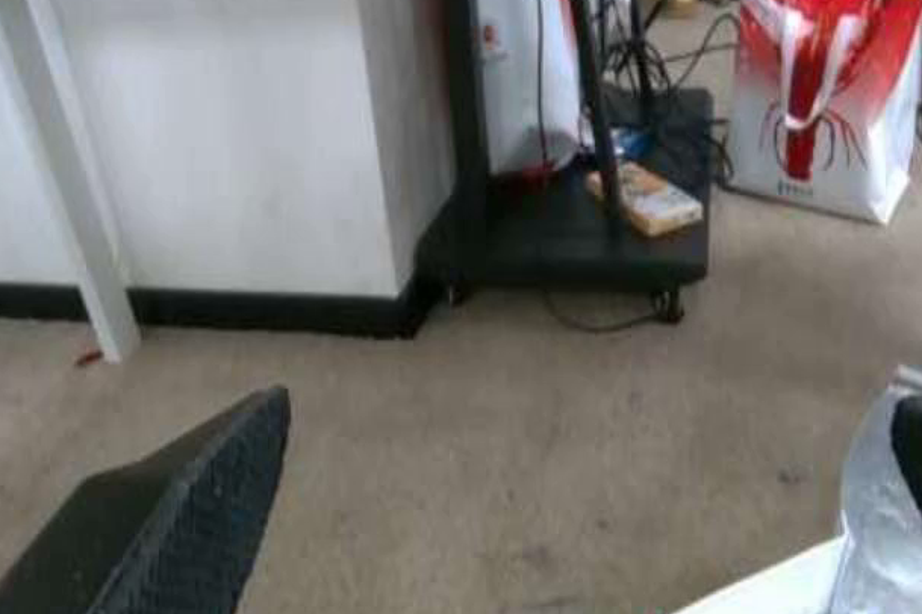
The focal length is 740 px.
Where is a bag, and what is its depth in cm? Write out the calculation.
Position in the image: (827, 64)
Edge pixels: (737, 73), (917, 91)
Size in the image = sqrt((917 - 737)^2 + (91 - 73)^2) = 181 px
Real size: about 27.8 cm
Distance = focal length * real size / size in the image = 740 * 27.8 / 181 = 113.7 cm
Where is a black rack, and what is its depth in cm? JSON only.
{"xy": [539, 238], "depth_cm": 105.1}
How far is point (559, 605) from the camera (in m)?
0.67
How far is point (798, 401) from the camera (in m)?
0.86
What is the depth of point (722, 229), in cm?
121.0
